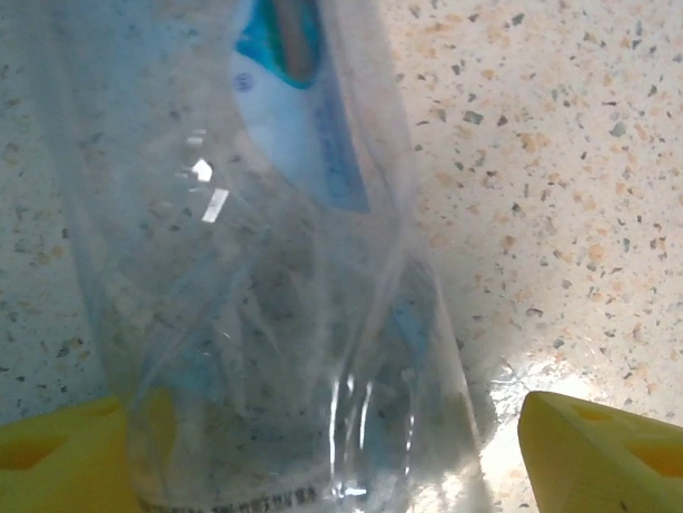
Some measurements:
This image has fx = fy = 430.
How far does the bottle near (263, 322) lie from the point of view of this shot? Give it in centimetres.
10 cm.
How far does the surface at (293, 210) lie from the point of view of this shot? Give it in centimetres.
10 cm.
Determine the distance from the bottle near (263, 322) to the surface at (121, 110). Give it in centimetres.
6 cm.
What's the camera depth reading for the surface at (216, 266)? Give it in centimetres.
10 cm.
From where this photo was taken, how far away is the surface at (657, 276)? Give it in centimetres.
11 cm.
